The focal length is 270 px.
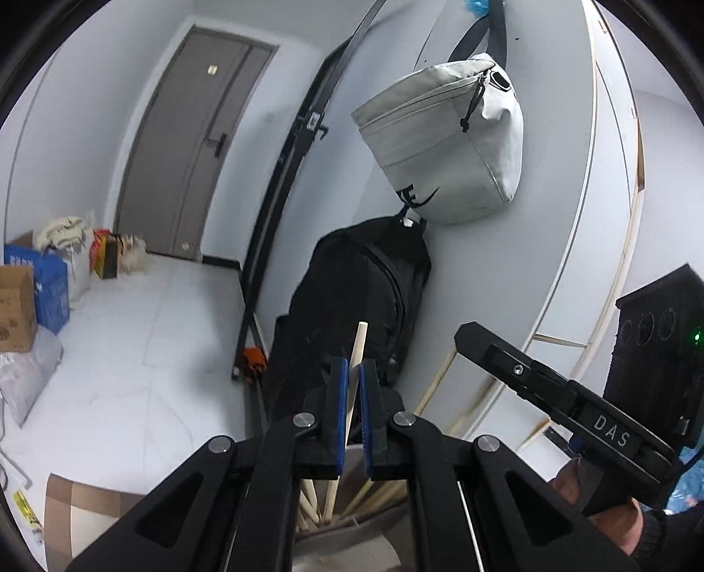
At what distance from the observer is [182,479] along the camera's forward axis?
0.160ft

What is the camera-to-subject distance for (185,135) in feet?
5.092

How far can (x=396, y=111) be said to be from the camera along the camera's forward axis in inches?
10.00

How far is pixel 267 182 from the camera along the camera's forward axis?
79.49 inches

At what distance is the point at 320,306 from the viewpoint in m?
0.435

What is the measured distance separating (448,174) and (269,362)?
0.500 metres

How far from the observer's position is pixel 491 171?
284 millimetres

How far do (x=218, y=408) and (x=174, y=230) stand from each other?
1.731m

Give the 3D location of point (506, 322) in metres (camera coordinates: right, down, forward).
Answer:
(0.209, 0.028, 0.322)

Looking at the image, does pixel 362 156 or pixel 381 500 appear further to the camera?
pixel 362 156

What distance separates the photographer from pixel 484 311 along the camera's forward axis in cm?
35.5

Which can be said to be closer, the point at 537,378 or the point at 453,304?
the point at 537,378

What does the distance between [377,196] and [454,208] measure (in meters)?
0.312

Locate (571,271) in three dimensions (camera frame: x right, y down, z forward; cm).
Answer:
(34.7, -4.7, 32.1)

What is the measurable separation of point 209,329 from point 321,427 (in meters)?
1.356

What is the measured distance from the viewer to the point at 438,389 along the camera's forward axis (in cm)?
40.0

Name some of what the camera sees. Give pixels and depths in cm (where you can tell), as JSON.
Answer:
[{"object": "pale round wooden chopstick", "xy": [357, 346]}, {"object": "white stuffed sack", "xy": [66, 238]}, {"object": "grey-brown door", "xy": [194, 145], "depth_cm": 162.6}]

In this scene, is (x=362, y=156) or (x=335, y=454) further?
(x=362, y=156)
